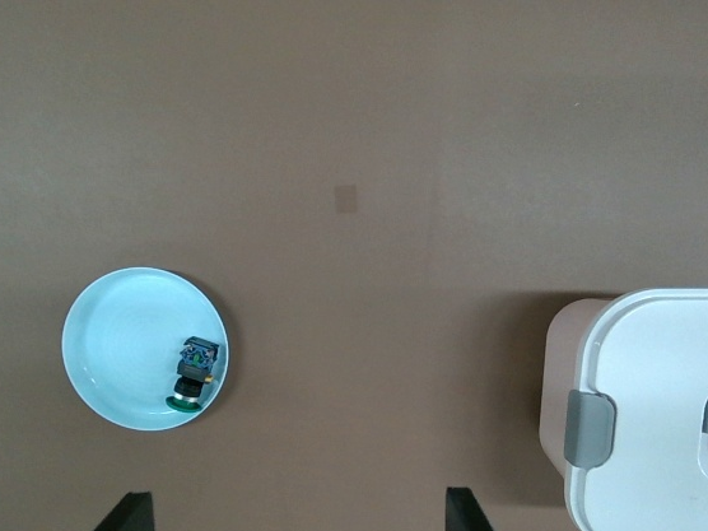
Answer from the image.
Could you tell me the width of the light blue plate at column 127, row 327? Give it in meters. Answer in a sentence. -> The breadth of the light blue plate at column 127, row 327 is about 0.184 meters.
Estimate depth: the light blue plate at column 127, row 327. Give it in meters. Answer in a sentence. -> The range from the camera to the light blue plate at column 127, row 327 is 0.555 meters.
